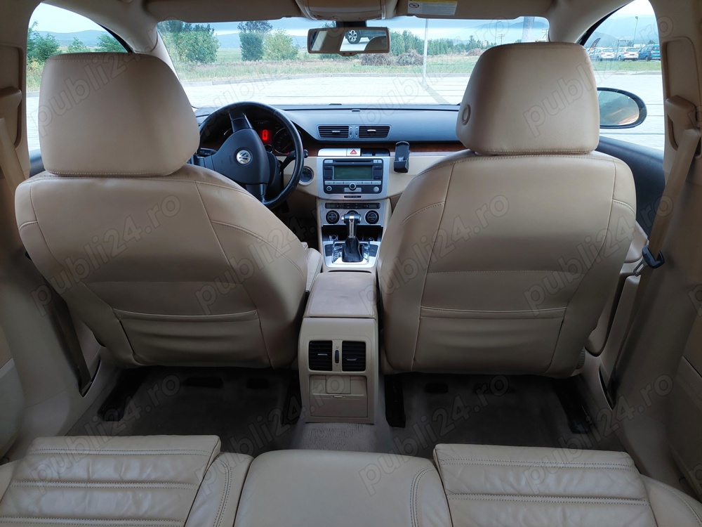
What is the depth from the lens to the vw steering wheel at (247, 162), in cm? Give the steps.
Edges: (200, 124), (299, 182)
Actual size parallel to the image plane ≈ 40.8 cm
Size in the image = √((299 - 200)² + (182 - 124)²) = 115 px
Focal length ≈ 490 px
Depth = focal length · actual size / size in the image = 490 · 40.8 / 115 = 173.8 cm
